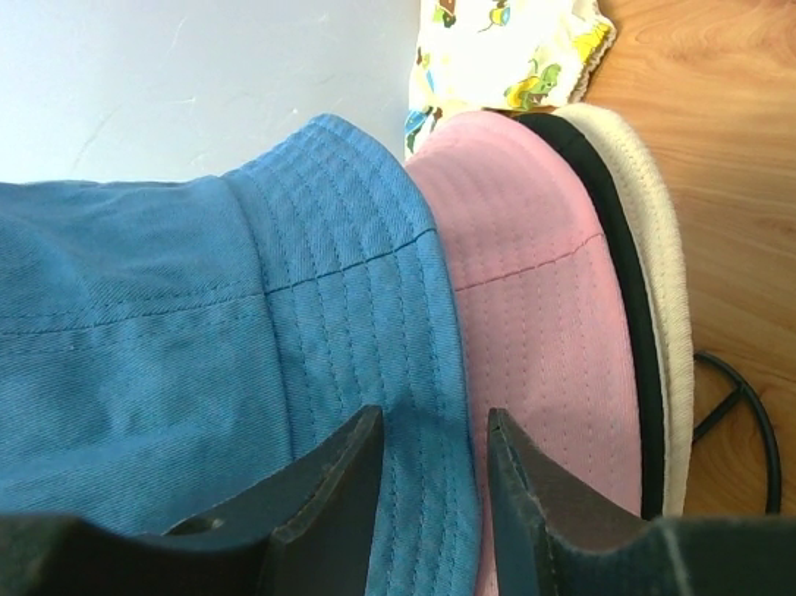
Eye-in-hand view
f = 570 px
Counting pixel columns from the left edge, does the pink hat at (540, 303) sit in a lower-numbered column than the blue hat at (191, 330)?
no
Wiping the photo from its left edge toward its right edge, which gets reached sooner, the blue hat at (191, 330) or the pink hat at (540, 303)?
the blue hat
